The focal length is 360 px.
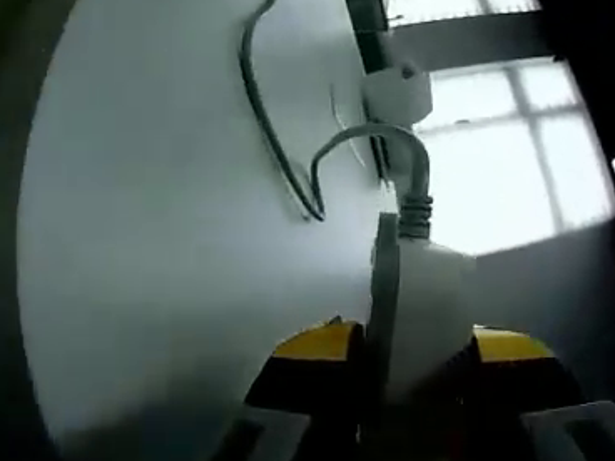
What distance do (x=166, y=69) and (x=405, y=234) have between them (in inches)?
4.04

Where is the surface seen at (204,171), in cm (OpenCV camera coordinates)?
(-4.3, -2.2, 13.8)

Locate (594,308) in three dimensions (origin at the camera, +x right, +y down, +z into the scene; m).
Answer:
(2.195, 0.763, 2.078)

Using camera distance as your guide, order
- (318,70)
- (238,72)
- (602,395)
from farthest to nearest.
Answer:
(602,395)
(318,70)
(238,72)

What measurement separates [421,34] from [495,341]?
3.430m

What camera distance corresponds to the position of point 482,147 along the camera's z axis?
2542 mm

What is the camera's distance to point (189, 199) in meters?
0.126

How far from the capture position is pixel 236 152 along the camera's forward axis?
0.168m

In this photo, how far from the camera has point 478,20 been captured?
2.643 m

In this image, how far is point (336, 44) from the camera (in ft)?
1.968

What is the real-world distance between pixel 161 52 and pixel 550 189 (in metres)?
2.983

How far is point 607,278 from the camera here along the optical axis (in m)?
2.066

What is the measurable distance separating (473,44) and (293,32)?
3168mm

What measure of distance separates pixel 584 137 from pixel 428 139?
143.3 centimetres

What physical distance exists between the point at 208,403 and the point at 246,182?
108 millimetres

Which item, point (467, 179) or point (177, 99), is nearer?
point (177, 99)

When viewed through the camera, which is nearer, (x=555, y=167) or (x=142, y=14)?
(x=142, y=14)

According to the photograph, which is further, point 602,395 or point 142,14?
point 602,395

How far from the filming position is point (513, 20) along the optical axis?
253.3 centimetres

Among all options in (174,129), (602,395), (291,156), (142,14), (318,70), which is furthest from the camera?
(602,395)

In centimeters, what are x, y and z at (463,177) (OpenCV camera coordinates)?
(123.9, -40.5, 256.4)

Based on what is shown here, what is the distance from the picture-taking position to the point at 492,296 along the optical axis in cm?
235.8

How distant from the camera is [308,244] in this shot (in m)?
0.267
